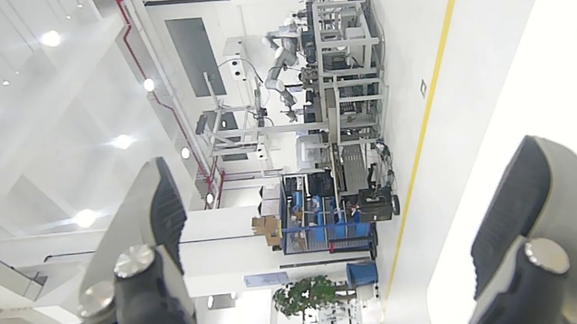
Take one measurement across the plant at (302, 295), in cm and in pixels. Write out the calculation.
Physical size ~ 111.1 cm
Opposite edges: (274, 305), (334, 284)
Size in the image = sqrt((334 - 274)**2 + (305 - 284)**2) = 64 px
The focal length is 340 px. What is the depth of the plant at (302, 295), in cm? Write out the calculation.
Depth = focal length * physical size / size in the image = 340 * 111.1 / 64 = 590.2 cm
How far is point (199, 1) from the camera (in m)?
6.561
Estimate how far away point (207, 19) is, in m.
6.713
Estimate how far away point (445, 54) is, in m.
2.317
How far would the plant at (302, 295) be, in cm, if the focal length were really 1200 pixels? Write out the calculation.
Depth = focal length * physical size / size in the image = 1200 * 111.1 / 64 = 2083.1 cm
